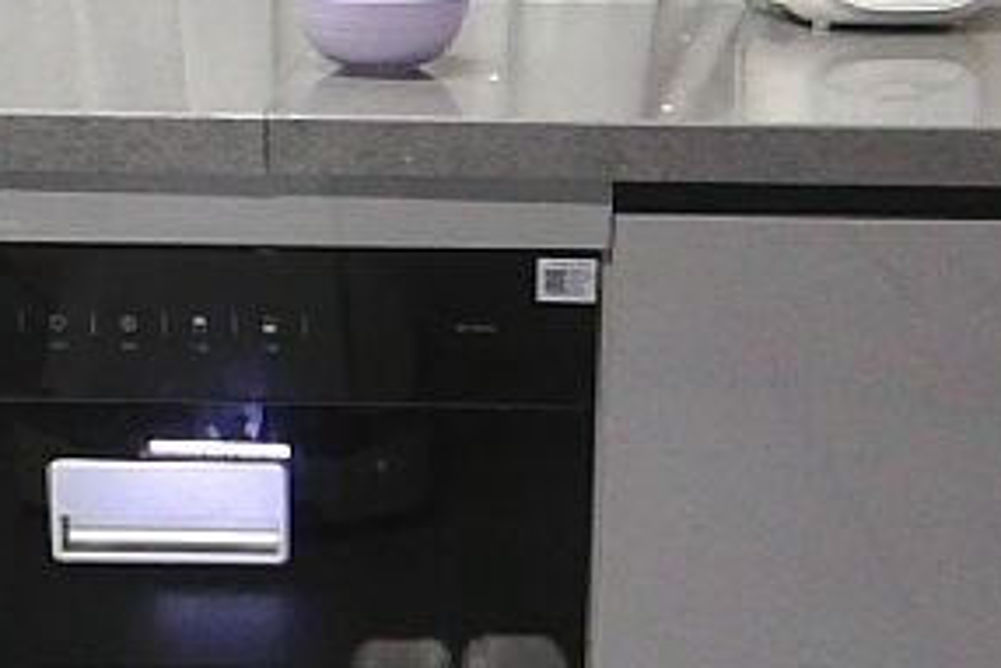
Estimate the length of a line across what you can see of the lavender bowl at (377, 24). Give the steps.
Real size ≈ 11.4 cm
Opposite edges: (302, 24), (460, 24)
Size in the image = 460 - 302 = 158 px
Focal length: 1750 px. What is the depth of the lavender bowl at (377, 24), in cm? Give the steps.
Distance from the camera = focal length · real size / size in the image = 1750 · 11.4 / 158 = 126.3 cm
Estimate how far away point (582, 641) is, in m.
1.258
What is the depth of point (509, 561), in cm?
123.9
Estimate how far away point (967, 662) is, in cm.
125.8
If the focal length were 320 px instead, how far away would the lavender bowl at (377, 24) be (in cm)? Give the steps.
Distance from the camera = focal length · real size / size in the image = 320 · 11.4 / 158 = 23.1 cm
